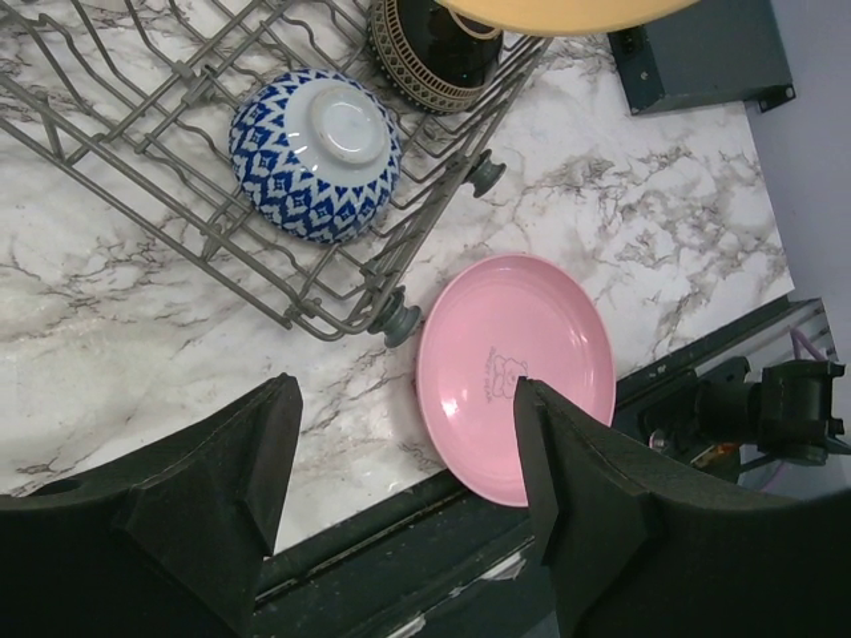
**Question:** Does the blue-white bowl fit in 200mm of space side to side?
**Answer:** Yes

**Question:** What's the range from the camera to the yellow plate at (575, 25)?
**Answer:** Around 203mm

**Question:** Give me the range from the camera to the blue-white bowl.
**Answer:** Around 304mm

